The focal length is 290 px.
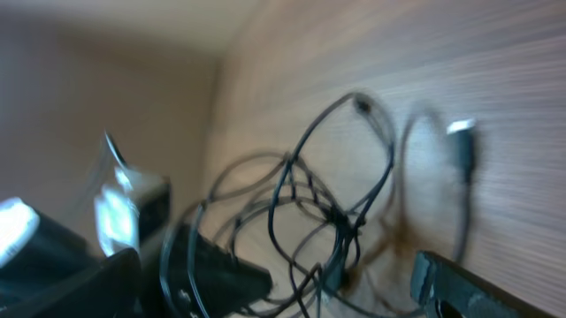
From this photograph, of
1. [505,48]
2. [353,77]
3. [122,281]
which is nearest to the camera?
[122,281]

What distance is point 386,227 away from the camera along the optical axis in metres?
0.234

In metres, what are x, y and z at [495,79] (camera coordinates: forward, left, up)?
(0.173, -0.132, 0.048)

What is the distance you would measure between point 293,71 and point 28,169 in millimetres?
857

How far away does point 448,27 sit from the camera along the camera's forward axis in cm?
20.7

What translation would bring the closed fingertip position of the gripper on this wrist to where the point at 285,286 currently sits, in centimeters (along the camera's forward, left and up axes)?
(27.5, -0.7, -13.1)

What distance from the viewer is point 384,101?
0.841 ft

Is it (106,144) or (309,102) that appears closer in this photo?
(309,102)

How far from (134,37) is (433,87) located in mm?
930

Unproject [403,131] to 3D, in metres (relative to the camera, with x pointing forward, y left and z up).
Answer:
(0.232, -0.100, 0.022)

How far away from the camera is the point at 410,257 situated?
210 mm

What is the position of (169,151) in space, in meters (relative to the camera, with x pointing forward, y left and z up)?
(0.958, 0.370, 0.023)

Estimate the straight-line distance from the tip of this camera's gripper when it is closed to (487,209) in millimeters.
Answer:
143

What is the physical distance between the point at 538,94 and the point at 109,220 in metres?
0.280

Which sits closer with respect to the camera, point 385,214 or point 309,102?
point 385,214

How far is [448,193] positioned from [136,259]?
0.187 metres

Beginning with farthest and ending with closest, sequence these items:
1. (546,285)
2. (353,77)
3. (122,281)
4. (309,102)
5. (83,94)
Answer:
(83,94) > (309,102) > (353,77) > (546,285) > (122,281)

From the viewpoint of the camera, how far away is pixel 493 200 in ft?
0.544

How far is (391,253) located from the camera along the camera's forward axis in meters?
0.227

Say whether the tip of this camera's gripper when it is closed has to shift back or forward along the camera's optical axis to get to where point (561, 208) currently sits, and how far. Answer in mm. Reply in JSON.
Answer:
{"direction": "forward", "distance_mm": 44}

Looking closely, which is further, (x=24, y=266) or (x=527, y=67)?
(x=24, y=266)

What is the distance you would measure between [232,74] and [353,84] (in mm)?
560

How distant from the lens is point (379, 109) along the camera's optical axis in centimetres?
26.0

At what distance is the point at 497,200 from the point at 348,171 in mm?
137

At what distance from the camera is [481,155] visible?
175 millimetres

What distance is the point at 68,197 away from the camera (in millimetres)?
861

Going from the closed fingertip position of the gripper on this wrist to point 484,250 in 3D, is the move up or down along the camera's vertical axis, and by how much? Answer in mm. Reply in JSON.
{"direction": "down", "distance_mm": 19}
